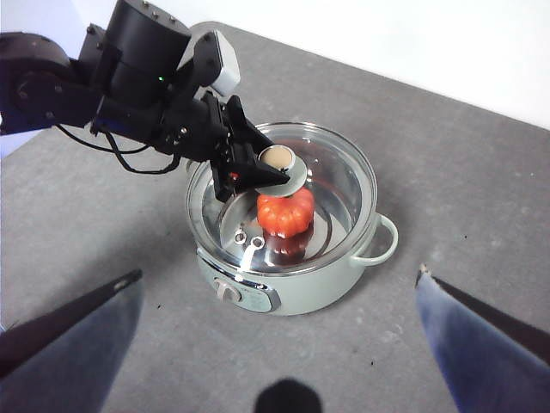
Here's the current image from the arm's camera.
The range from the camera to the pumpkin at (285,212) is 0.502 metres.
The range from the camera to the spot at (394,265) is 0.564 metres.
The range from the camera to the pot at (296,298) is 0.461 metres.
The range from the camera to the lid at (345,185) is 0.532 metres.
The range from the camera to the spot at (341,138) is 0.526 metres.
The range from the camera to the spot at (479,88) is 0.721 metres.
